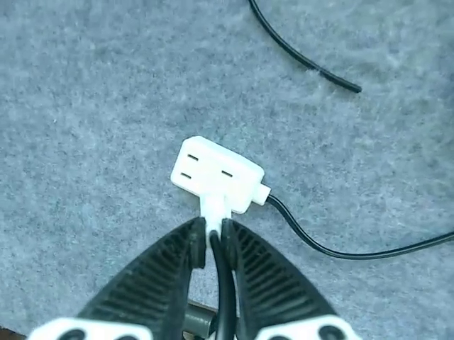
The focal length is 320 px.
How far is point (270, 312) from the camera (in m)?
0.083
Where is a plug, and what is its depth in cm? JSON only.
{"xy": [207, 169], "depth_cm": 18.3}
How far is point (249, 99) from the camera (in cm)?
18.9
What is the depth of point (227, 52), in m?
0.187
